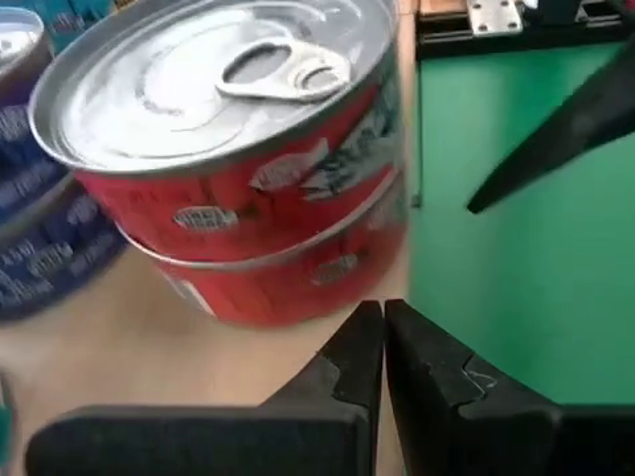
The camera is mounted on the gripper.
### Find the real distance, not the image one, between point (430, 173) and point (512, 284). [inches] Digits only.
4.8

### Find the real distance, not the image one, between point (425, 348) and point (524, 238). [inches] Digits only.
10.3

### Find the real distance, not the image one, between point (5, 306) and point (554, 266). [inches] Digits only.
11.6

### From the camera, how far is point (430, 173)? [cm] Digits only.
35.9

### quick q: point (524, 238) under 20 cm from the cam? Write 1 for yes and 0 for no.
0

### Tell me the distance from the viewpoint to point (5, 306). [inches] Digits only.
5.5

